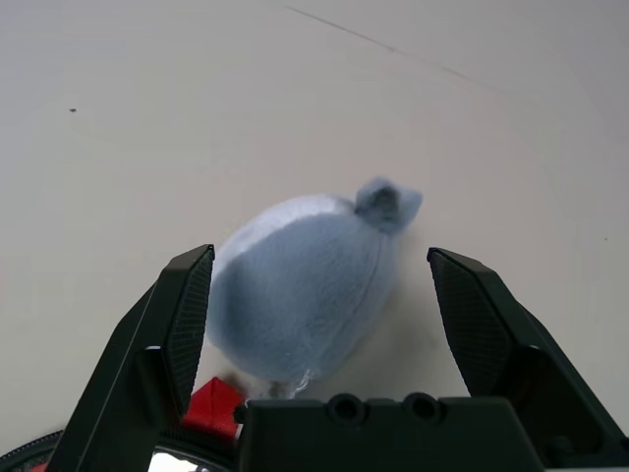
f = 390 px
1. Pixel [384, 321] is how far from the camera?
Approximately 0.211 meters
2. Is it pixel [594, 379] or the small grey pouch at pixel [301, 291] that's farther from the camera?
Pixel [594, 379]
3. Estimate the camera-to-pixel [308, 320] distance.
Approximately 0.156 meters
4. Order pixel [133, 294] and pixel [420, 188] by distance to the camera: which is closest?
Pixel [133, 294]
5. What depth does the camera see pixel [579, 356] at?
Approximately 0.209 meters
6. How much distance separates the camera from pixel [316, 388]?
Approximately 0.194 meters
